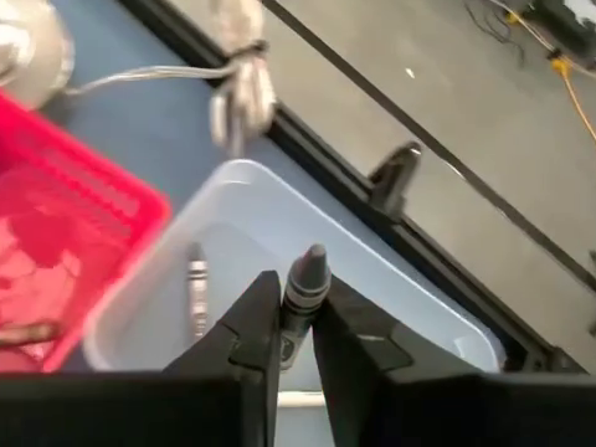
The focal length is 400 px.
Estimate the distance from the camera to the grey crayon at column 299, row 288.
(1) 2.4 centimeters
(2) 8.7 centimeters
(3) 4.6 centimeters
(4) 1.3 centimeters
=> 2
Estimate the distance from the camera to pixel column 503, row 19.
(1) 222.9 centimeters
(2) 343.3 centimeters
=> 1
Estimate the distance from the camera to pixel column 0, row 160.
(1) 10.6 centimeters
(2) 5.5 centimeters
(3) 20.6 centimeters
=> 3
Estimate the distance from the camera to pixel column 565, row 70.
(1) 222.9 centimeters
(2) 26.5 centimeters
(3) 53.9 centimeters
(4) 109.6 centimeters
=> 1
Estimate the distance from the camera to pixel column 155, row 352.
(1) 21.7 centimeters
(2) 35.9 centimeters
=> 1
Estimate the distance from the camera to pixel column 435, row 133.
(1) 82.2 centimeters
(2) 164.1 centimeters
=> 2
